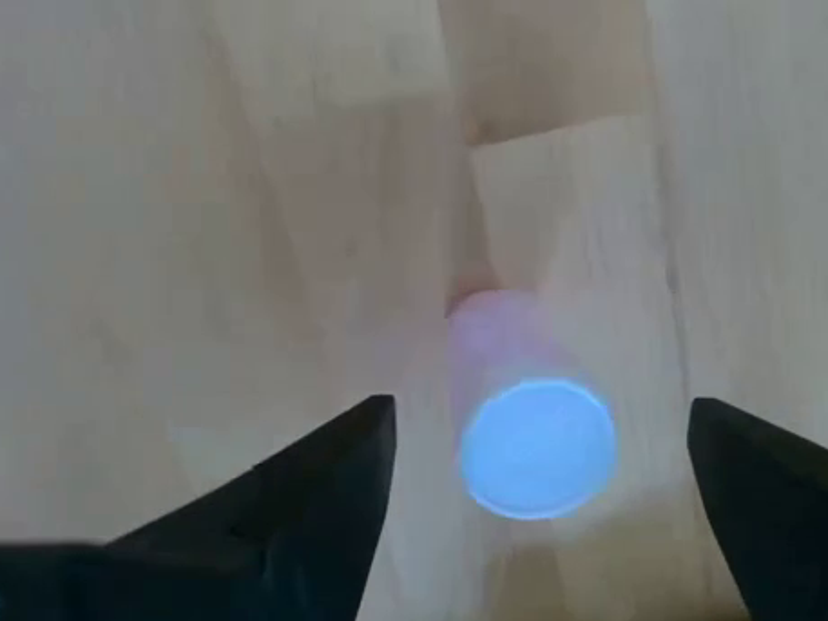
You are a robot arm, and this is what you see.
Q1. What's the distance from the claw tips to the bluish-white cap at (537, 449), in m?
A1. 0.016

